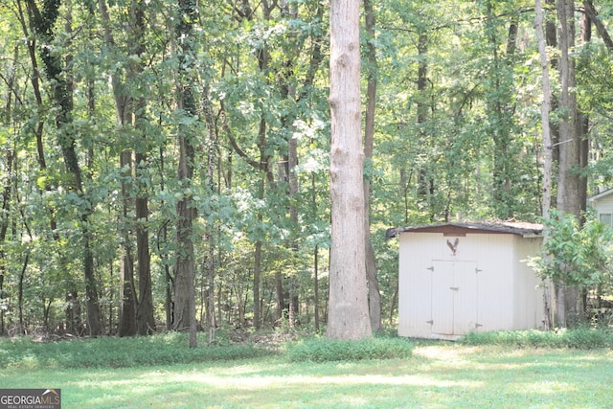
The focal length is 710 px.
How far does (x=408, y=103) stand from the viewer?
943 inches

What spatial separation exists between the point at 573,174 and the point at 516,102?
11.5ft

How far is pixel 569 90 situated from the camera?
669 inches

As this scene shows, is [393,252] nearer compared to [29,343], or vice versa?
[29,343]

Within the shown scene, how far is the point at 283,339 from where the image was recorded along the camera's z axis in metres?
16.9

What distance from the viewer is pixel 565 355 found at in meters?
12.0

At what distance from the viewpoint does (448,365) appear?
1091cm

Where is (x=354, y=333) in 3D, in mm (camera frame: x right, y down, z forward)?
(822, 2196, 12125)

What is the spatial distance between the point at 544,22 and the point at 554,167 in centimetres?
415

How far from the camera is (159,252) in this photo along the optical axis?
623 inches

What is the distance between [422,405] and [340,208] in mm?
5813

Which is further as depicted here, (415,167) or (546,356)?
(415,167)

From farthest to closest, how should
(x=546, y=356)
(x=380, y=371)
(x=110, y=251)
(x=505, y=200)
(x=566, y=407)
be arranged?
1. (x=505, y=200)
2. (x=110, y=251)
3. (x=546, y=356)
4. (x=380, y=371)
5. (x=566, y=407)

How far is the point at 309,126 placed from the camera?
15.0 m

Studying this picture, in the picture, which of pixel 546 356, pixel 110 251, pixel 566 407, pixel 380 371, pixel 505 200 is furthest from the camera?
pixel 505 200

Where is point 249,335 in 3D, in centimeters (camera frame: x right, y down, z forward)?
(-141, 324, 1764)

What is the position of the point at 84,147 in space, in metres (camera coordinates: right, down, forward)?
(-4.35, -1.13, 14.02)

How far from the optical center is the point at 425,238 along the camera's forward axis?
16.9 metres

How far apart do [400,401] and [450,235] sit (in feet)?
32.7

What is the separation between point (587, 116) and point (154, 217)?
41.8ft

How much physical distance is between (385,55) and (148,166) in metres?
5.48

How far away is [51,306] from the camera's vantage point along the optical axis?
75.8 feet

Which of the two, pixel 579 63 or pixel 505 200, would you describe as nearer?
pixel 579 63
